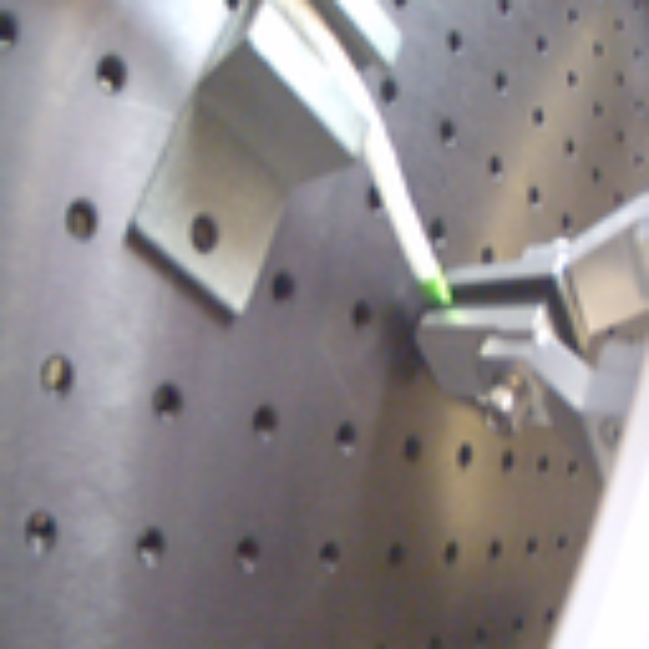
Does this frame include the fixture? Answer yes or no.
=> yes
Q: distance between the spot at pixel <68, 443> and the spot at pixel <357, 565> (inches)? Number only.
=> 3.2
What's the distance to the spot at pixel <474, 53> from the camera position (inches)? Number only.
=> 6.6
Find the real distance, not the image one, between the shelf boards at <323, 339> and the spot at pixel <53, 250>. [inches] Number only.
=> not visible
